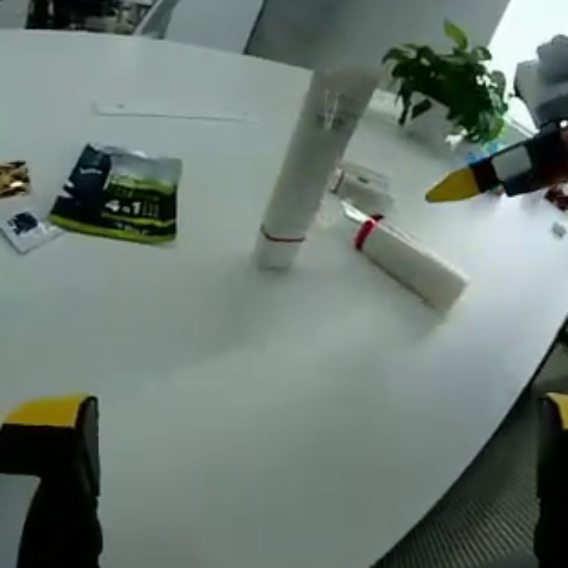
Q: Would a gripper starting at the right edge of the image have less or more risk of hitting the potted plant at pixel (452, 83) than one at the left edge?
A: more
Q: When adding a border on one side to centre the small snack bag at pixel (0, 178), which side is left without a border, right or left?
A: right
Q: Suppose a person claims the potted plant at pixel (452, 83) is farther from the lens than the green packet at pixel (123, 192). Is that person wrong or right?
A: right
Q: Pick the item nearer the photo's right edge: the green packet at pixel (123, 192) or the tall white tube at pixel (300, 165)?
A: the tall white tube
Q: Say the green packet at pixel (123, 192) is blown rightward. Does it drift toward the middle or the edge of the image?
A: the middle
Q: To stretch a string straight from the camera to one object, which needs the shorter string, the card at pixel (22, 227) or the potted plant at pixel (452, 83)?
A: the card
